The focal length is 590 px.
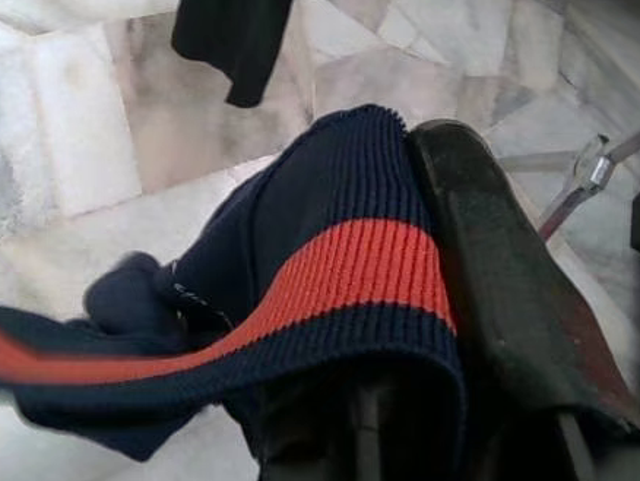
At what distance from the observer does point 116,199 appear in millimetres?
838

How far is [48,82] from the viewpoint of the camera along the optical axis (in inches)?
34.25

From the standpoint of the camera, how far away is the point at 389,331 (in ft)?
0.28

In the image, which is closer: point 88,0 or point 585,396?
point 585,396

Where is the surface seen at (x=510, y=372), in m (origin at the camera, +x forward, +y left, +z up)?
(0.088, -0.028, -0.019)

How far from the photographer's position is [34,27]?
898mm

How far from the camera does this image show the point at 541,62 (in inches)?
50.64

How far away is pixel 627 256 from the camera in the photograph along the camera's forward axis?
3.726ft

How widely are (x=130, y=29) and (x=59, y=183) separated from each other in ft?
0.99

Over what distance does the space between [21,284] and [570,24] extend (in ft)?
4.24

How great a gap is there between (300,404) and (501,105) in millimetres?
1196

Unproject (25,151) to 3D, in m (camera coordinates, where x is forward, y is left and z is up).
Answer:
(0.820, 0.410, 0.124)

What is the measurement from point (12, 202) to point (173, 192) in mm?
212

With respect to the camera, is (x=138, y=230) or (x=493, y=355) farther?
(x=138, y=230)

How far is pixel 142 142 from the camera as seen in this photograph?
2.895 ft

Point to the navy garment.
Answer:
(317, 291)

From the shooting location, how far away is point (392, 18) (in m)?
1.19

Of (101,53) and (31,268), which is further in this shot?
(101,53)
